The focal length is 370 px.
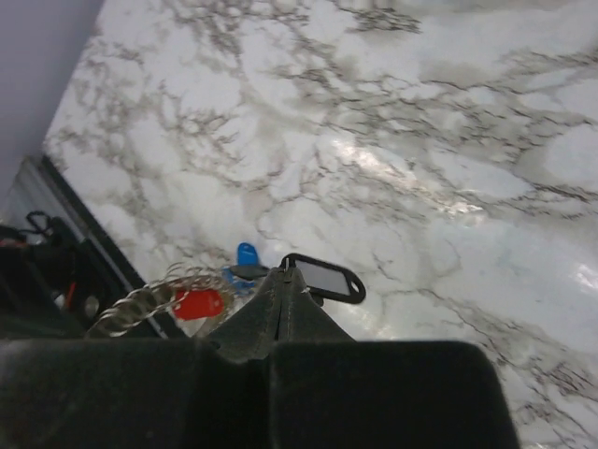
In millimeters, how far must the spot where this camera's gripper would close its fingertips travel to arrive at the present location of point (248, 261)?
214

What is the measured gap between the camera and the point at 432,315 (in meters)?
0.277

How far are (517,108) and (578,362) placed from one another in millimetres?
177

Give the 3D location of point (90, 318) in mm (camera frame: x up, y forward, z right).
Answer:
(-125, 494, -287)

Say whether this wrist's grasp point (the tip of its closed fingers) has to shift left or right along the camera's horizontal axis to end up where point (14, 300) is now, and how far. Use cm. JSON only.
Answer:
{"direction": "left", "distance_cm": 18.8}

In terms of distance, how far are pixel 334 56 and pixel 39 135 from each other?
23.76 inches

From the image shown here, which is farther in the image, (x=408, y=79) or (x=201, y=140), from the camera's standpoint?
(x=201, y=140)

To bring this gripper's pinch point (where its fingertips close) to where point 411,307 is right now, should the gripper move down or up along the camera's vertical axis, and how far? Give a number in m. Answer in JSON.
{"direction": "down", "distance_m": 0.043}

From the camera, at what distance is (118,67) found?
1.822 feet

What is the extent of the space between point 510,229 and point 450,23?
0.576 ft

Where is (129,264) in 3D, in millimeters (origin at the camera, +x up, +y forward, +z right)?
(-49, 478, -225)

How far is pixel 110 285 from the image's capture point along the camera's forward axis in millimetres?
485

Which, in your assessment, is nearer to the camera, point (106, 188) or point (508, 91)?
point (508, 91)

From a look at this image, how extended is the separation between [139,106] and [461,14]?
1.368 feet

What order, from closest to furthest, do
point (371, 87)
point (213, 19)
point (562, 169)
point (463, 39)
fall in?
1. point (562, 169)
2. point (463, 39)
3. point (371, 87)
4. point (213, 19)

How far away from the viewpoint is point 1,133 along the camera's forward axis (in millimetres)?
629

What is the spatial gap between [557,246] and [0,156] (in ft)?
2.731

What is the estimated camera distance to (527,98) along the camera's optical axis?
0.862ft

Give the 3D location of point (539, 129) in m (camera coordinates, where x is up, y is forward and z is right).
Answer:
(0.068, 0.256, 0.168)

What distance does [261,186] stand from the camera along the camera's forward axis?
1.242 feet

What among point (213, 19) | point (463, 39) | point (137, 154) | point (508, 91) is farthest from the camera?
point (137, 154)

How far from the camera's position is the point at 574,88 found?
249mm

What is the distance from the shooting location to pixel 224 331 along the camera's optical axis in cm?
8.3

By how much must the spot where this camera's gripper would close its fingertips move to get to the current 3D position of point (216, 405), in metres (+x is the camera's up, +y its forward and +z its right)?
(-0.002, -0.104, -0.004)

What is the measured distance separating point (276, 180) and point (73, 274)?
1.172 ft

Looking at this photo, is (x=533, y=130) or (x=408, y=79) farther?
(x=408, y=79)

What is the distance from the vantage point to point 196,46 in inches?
18.24
